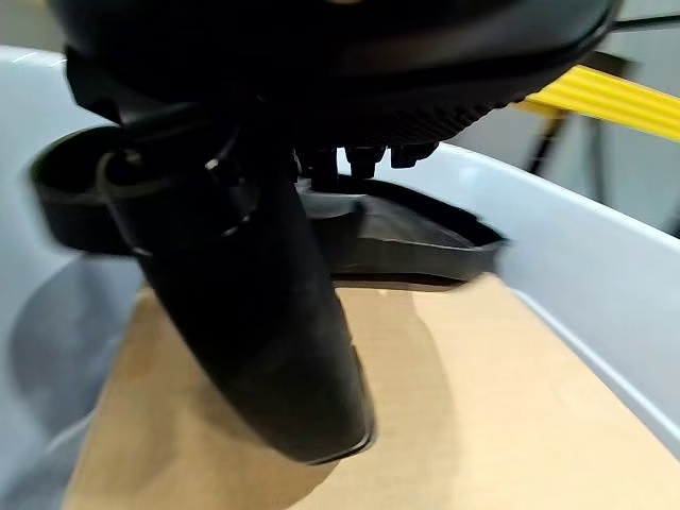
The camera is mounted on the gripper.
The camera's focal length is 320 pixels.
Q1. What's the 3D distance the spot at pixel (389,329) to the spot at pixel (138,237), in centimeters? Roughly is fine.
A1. 11 centimeters.

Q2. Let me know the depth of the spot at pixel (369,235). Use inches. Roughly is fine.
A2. 6 inches.

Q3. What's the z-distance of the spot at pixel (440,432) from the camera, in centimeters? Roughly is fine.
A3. 11 centimeters.

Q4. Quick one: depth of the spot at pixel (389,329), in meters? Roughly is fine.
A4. 0.14 meters.

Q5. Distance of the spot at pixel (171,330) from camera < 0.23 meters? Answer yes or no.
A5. Yes.

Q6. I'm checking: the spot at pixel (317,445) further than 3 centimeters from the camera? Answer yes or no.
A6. Yes.

